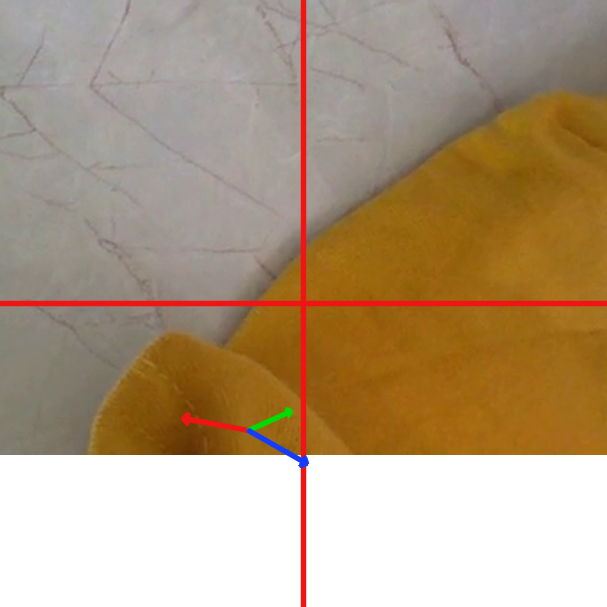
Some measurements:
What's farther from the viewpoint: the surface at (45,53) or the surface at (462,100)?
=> The surface at (462,100)
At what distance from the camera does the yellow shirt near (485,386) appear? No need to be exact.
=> 14 cm
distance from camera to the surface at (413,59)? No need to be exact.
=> 13 cm
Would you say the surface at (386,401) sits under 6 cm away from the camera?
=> Nope
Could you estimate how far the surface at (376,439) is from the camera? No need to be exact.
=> 13 cm
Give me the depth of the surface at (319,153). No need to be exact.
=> 12 cm
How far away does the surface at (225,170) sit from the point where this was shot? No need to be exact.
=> 11 cm
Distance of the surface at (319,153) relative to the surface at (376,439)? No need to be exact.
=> 5 cm
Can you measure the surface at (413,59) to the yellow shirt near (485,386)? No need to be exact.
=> 6 cm
